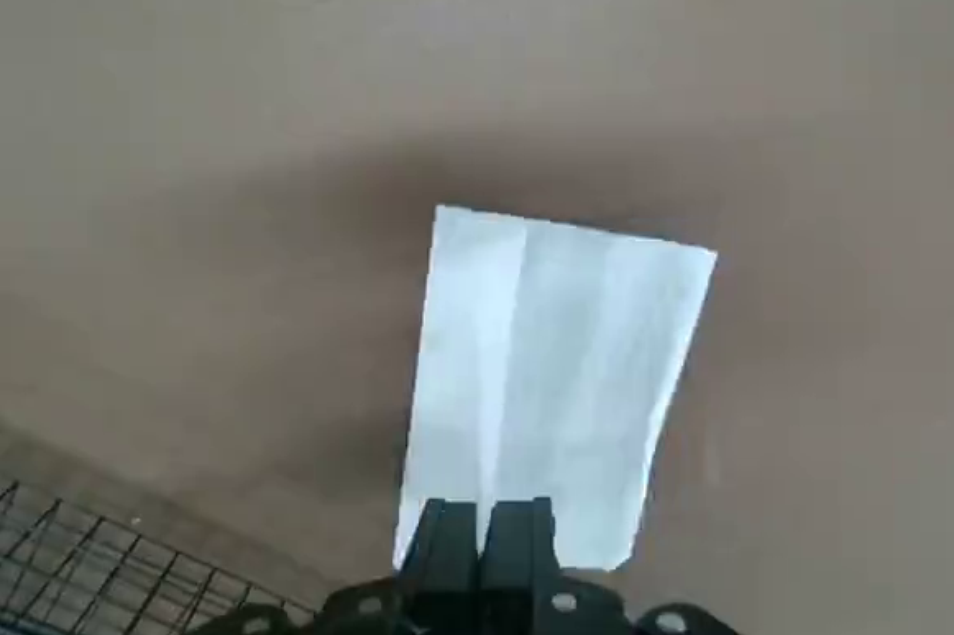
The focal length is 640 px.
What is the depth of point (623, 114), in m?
0.18
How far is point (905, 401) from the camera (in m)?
0.22
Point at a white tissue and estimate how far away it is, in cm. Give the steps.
Pixel: (547, 376)
Edges: (414, 385), (665, 416)
Size in the image = √((665 − 414)² + (416 − 385)²) = 253 px
Real size ≈ 8.6 cm
Depth = focal length × real size ÷ size in the image = 640 × 8.6 ÷ 253 = 21.8 cm
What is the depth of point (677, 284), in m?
0.20
